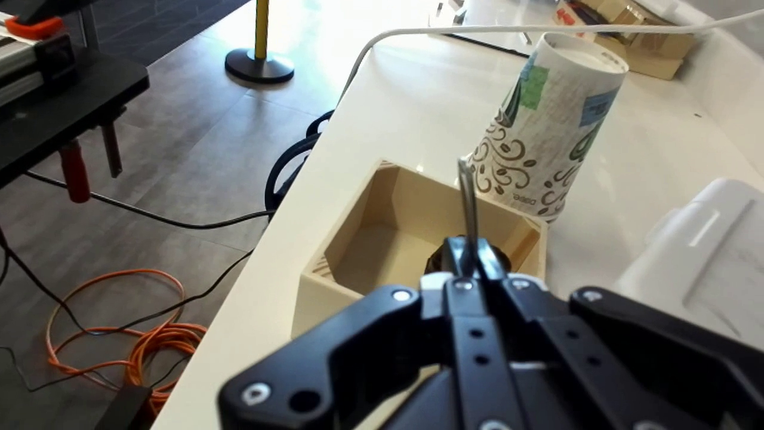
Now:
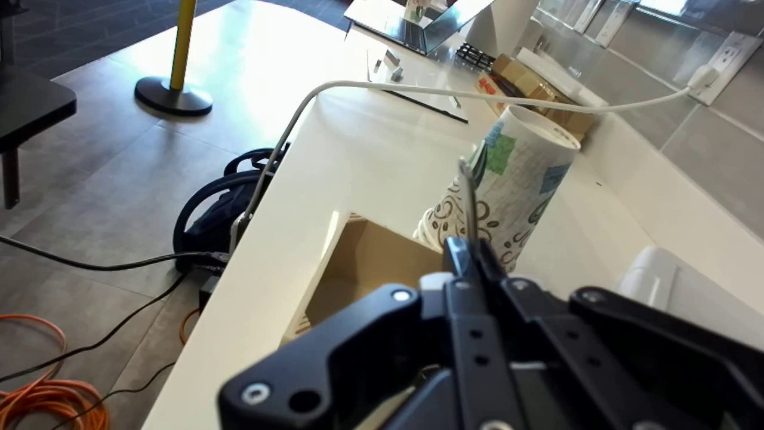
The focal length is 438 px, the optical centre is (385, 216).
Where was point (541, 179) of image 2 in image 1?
[580, 111]
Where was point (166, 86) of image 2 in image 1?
[251, 56]
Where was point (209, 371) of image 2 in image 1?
[253, 308]
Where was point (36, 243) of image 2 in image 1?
[154, 208]
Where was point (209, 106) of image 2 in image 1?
[291, 72]
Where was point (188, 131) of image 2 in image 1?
[274, 98]
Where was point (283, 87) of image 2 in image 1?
[360, 45]
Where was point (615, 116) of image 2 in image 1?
[723, 32]
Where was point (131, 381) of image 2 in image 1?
hidden
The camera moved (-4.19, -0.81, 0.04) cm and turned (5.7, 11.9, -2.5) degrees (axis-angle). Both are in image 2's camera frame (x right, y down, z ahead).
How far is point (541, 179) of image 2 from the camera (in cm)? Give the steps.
Same point in image 1: (580, 111)
Lens distortion: small
With the camera's turn undone = (580, 111) rotated by (-5.7, -11.9, 2.5) degrees = (480, 168)
Disparity in x = 480 - 541 = -61 px
Pixels from centre = 480 - 385 = 95 px
Depth = (focal length × move right - pixels from centre × move ahead) / disparity = (438 × (-4.19) - 95 × 0.04) / (-61) = (-1835.22 - 3.8) / (-61) = -1839.02 / (-61) = 30.1 cm
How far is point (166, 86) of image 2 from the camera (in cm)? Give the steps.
Same point in image 1: (251, 56)
Lens distortion: small
With the camera's turn undone = (251, 56) rotated by (-5.7, -11.9, 2.5) degrees = (157, 84)
Disparity in x = 157 - 166 = -9 px, too small to triangulate
Estimated depth ≈ 206.8 cm
